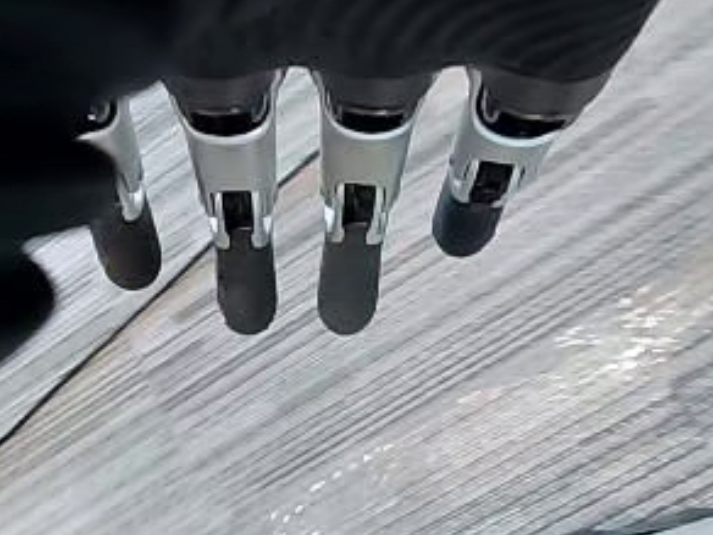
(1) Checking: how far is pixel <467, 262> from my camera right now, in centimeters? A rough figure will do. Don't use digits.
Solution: sixty-one centimetres
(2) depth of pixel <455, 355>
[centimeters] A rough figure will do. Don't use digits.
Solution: fifty-nine centimetres
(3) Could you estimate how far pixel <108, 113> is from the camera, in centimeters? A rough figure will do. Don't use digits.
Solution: thirteen centimetres
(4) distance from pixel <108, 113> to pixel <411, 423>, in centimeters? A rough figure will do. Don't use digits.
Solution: forty-nine centimetres
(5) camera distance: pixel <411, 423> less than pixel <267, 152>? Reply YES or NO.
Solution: NO
